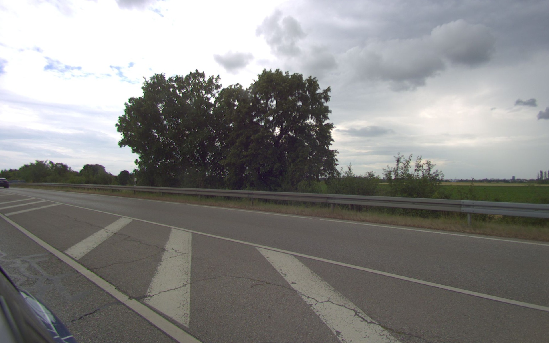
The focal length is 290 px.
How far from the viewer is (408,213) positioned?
10062 mm

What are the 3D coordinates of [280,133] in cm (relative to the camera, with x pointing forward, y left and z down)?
(1976, -72, -249)

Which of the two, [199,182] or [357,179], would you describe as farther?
[199,182]

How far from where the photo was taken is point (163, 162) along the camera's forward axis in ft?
82.1

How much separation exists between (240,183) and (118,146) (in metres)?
11.1

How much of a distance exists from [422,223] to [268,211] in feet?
17.9

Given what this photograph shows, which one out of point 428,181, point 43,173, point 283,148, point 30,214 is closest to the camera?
point 428,181

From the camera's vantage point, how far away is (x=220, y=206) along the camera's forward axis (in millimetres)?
13124

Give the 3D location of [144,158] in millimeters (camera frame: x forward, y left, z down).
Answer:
(21930, 9687, -931)

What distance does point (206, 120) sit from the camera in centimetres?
2344

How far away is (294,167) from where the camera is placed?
1669cm

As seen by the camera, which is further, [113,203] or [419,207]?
[113,203]

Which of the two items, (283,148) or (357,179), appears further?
(283,148)

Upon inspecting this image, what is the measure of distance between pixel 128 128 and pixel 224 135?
7.67m

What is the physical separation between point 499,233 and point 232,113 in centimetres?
1610

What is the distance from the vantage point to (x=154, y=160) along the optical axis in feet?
72.4

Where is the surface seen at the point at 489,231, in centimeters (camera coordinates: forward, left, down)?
(669, -515, 140)

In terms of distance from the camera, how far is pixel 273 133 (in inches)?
661

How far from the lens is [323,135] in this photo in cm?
1802

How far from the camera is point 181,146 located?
21.4m

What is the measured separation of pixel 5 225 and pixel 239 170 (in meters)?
11.8

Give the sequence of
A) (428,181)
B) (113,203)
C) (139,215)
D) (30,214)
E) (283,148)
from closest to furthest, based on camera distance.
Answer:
(428,181) → (139,215) → (30,214) → (113,203) → (283,148)

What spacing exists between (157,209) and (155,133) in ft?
36.7
